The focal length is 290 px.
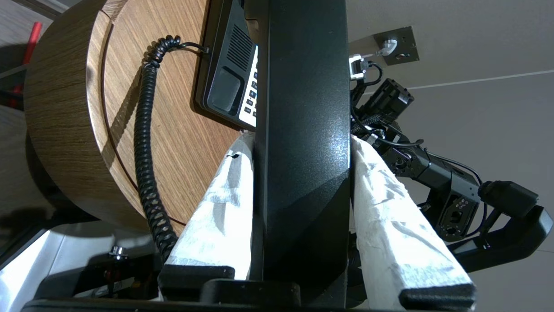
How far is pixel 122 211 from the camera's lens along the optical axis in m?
0.34

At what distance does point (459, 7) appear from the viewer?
2.016 feet

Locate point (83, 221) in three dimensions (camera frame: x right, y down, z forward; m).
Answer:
(-0.387, 0.132, 0.579)

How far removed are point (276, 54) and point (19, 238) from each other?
0.64 metres

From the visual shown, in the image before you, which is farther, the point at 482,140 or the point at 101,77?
the point at 482,140

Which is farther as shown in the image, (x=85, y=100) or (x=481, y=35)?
(x=481, y=35)

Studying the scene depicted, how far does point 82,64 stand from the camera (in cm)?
28.4

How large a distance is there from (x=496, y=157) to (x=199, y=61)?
2.863 feet

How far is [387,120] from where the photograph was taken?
0.48 meters

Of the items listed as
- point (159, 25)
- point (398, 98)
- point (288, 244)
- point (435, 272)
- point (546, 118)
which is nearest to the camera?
point (435, 272)

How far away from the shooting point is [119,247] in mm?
637

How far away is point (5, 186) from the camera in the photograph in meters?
0.66

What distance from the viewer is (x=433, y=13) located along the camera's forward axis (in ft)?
2.10

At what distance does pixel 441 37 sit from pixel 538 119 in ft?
1.26

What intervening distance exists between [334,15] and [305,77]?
0.03m

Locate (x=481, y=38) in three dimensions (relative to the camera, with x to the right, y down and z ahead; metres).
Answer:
(0.502, -0.287, 0.716)

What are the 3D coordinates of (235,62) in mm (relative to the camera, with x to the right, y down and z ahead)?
(-57, -132, 418)

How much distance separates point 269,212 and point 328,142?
0.03 m

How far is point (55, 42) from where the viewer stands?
1.062 feet

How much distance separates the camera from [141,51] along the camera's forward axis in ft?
1.11

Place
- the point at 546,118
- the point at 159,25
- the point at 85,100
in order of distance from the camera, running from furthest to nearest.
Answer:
the point at 546,118 > the point at 159,25 > the point at 85,100

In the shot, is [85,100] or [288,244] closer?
[288,244]

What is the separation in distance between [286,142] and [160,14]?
34.6 centimetres
